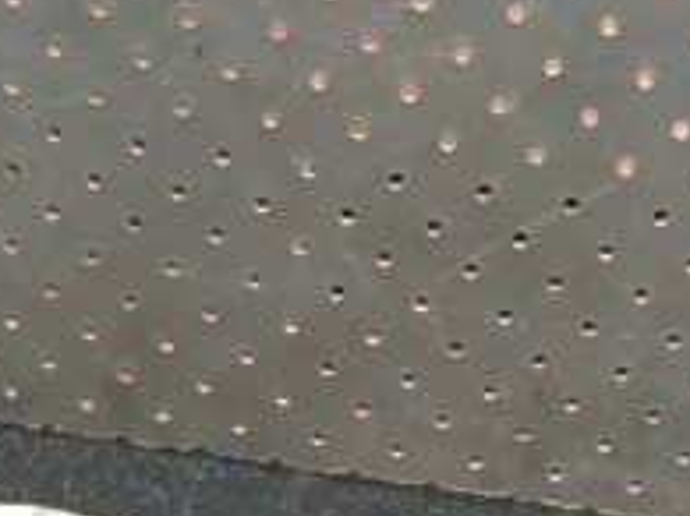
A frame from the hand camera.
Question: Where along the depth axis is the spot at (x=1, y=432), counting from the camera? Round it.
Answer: approximately 38 centimetres

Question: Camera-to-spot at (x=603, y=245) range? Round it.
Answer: approximately 34 centimetres

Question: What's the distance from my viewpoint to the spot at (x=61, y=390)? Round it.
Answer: approximately 38 centimetres

